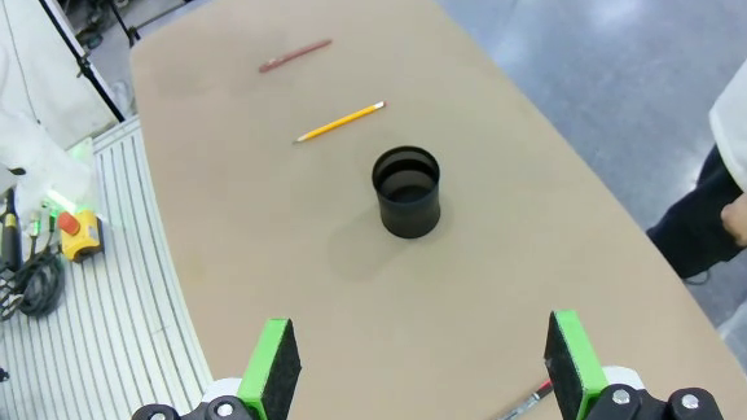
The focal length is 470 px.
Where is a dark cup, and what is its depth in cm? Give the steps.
Pixel: (407, 171)
Opposite edges: (405, 147), (405, 237)
Apparent size = 237 − 147 = 90 px
Actual size ≈ 11.8 cm
Distance from the camera = focal length × actual size / apparent size = 470 × 11.8 / 90 = 61.6 cm
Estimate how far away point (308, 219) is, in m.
0.646
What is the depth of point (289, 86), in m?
0.773
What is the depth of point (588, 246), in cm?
60.1
